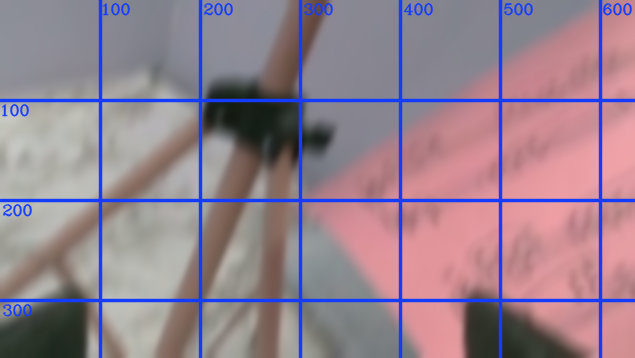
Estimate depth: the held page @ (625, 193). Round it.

That's 23 cm.

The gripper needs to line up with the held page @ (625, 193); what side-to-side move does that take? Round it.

11 cm to the right, roughly.

